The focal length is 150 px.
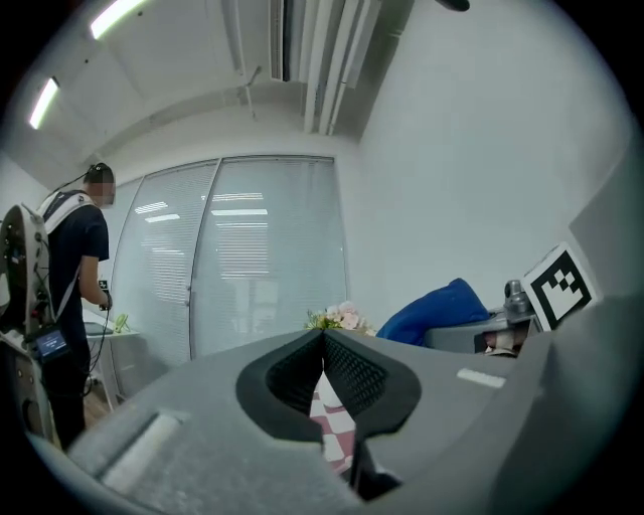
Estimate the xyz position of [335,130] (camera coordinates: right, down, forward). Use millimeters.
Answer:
(140, -1403, 1393)

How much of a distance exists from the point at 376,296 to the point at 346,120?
200.3cm

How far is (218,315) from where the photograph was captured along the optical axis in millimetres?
812

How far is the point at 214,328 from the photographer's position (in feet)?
2.576

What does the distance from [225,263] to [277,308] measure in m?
0.455

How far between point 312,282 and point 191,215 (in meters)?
1.071

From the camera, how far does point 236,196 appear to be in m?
1.047

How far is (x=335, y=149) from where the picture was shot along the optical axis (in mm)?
1304

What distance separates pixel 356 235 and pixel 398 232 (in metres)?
0.316

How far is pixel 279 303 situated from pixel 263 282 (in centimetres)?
16.8

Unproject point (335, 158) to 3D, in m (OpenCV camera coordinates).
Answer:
(0.117, -0.914, 1.263)

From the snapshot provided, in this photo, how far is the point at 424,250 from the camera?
643mm

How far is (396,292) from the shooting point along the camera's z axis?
0.821 meters

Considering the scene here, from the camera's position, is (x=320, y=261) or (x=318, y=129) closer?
(x=320, y=261)

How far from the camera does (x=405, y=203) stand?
776 mm

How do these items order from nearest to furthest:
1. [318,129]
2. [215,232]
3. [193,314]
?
[193,314] < [215,232] < [318,129]

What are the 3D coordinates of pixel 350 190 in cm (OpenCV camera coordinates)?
(22.8, -54.6, 118.2)

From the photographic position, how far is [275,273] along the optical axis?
3.088 ft

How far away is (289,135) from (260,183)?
0.684 m

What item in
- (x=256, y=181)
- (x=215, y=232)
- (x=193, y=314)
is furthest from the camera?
(x=256, y=181)

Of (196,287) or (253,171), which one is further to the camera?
(253,171)

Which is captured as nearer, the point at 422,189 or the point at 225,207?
the point at 422,189

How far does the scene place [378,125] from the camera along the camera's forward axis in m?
0.980
